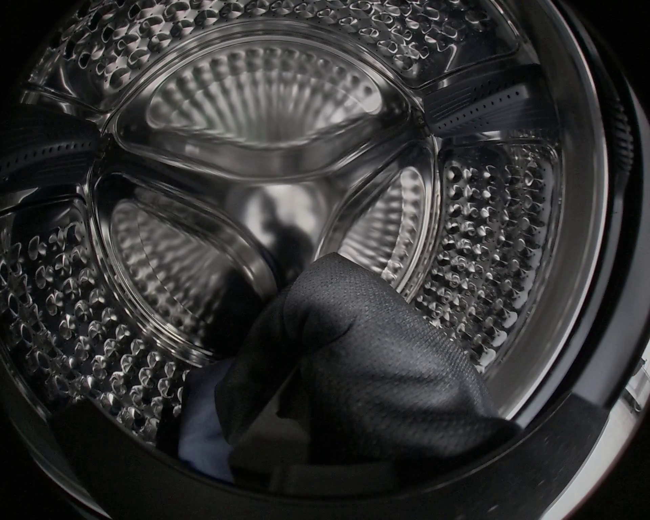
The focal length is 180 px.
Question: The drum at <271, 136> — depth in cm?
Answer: In camera coordinates, the drum at <271, 136> has a depth of 14.6 centimetres.

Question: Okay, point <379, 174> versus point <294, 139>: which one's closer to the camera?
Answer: Between point <294, 139> and point <379, 174>, the nearer to the camera turns out to be point <294, 139>.

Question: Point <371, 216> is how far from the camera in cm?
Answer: Seen from the camera, point <371, 216> lies at a depth of 21.6 centimetres.

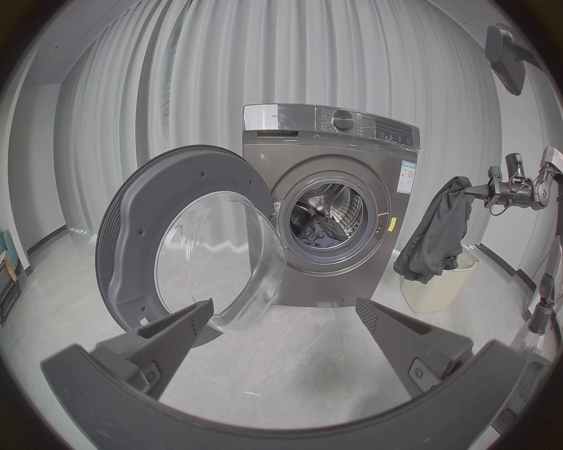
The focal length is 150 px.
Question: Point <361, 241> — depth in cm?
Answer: In camera coordinates, point <361, 241> has a depth of 53.4 centimetres.

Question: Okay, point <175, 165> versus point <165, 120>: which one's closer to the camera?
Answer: Between point <165, 120> and point <175, 165>, the nearer to the camera turns out to be point <175, 165>.

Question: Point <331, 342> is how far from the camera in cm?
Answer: Seen from the camera, point <331, 342> lies at a depth of 53.1 centimetres.

